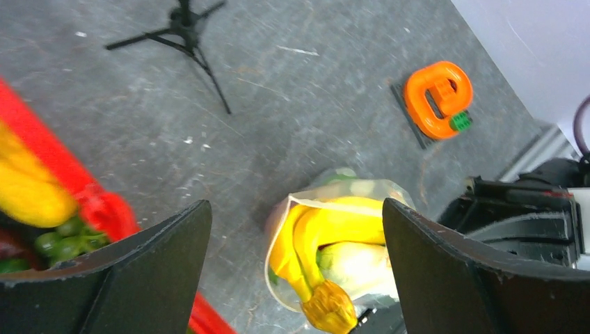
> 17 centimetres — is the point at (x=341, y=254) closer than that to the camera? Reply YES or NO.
NO
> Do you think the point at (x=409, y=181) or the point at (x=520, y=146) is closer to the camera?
The point at (x=409, y=181)
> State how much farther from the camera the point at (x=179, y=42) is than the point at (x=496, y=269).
36.2 centimetres
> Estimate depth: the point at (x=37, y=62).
38.4 centimetres
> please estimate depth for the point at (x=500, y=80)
61.9 centimetres
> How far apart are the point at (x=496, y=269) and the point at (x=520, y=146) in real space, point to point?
67.3 centimetres
